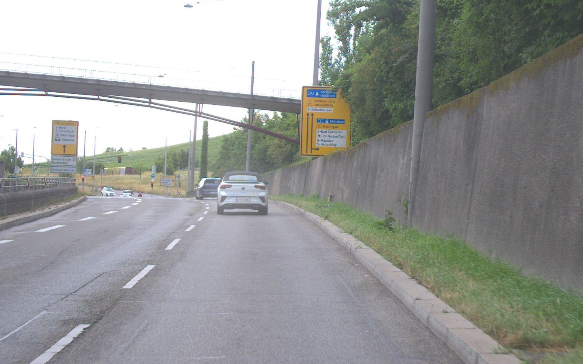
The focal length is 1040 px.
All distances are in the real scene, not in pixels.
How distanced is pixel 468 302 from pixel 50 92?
207 feet

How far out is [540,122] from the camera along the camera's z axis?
12894 mm

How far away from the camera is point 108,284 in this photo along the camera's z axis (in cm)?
1344

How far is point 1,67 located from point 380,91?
36473 mm

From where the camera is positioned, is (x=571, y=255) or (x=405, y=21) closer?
(x=571, y=255)

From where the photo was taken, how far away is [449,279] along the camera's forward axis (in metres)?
11.3

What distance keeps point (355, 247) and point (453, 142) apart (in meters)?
2.75

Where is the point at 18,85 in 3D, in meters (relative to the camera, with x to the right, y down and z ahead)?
(-18.26, -6.25, 70.14)

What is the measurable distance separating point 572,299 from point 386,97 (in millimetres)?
27470

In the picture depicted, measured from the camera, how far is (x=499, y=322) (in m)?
8.85

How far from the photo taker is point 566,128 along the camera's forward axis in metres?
11.6

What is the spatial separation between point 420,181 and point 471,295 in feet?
37.0

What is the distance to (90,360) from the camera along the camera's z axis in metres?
8.15

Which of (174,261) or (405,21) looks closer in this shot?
(174,261)

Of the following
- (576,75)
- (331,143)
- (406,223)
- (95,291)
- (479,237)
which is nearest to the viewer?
(576,75)

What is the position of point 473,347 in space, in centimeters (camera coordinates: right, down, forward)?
(145, 133, 821)

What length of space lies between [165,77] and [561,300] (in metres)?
60.3

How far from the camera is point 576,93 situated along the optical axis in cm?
1142

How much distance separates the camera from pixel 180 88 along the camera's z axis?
6853 centimetres

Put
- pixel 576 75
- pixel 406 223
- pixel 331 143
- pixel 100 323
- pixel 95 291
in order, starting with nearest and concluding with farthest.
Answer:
1. pixel 100 323
2. pixel 576 75
3. pixel 95 291
4. pixel 406 223
5. pixel 331 143

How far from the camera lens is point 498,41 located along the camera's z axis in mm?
21396

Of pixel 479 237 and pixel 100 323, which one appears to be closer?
pixel 100 323

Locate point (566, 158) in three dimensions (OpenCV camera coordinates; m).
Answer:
(3.04, -0.22, 11.45)
